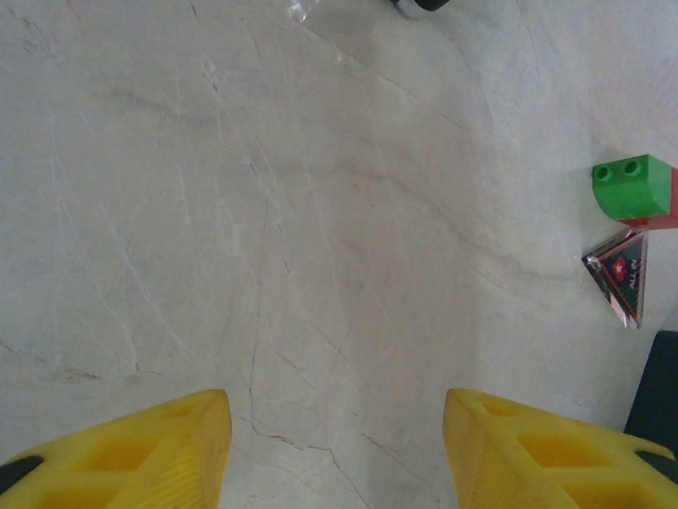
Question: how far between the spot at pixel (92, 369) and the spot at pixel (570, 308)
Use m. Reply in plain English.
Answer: About 0.252 meters, straight-line.

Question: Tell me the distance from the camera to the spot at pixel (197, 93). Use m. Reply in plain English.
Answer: 0.149 meters, roughly.

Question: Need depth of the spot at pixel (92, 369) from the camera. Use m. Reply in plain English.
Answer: 0.131 meters from the camera.

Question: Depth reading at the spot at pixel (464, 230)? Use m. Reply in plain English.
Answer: 0.211 meters from the camera.

